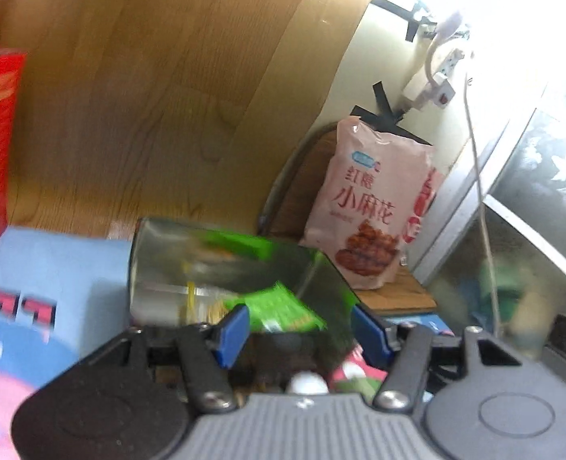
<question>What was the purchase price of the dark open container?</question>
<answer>The purchase price of the container cannot be determined from the photo.</answer>
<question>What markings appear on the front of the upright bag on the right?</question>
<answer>The front of the bag bears red Chinese characters and a picture of brown food pieces.</answer>
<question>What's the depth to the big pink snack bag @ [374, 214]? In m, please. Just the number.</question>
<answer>0.407</answer>
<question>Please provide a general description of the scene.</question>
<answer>A dark, open container holding several items, including something bright green, rests on a surface in front of a brown wooden panel. Behind it to the right, a printed bag leans upright near a white power strip and cables. Dark gripper parts with blue accents extend across the bottom of the view.</answer>
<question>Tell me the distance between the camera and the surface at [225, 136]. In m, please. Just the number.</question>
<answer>0.342</answer>
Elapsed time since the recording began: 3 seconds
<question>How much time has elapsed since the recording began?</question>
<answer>The elapsed time since the recording began is 3 seconds.</answer>
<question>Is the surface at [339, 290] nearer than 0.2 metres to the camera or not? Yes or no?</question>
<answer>No.</answer>
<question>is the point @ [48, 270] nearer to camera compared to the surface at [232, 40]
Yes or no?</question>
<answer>Yes.</answer>
